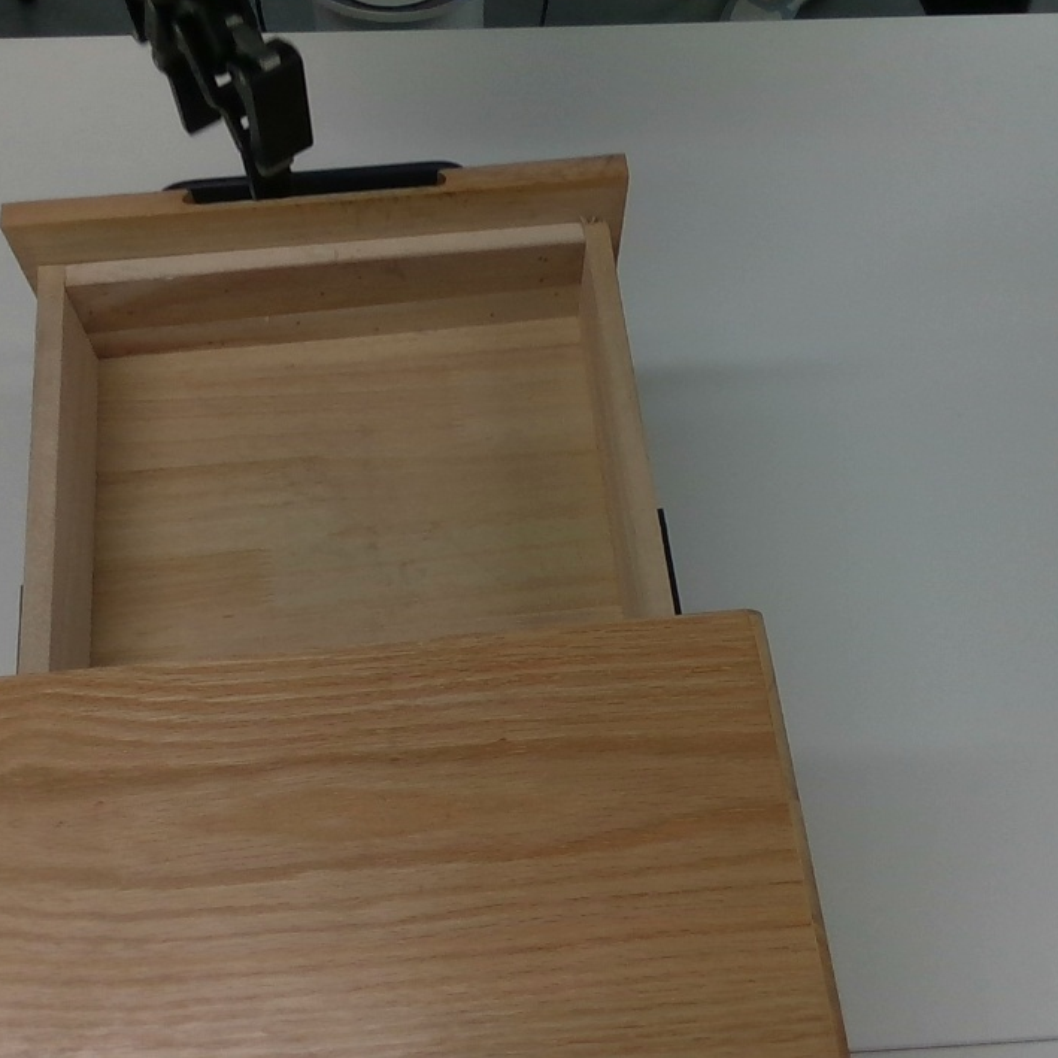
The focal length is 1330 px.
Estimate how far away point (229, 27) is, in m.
0.592
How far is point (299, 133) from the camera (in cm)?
62.6
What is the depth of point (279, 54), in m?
0.585
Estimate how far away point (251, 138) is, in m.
0.623
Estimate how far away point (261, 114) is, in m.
0.599
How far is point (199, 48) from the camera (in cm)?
60.8
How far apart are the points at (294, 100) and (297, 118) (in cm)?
1.1
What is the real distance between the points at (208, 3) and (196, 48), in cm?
3.3
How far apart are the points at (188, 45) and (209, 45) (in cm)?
1.1
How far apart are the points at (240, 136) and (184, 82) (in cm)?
7.5
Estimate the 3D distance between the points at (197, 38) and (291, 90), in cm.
5.1
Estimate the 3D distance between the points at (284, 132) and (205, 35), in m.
0.055
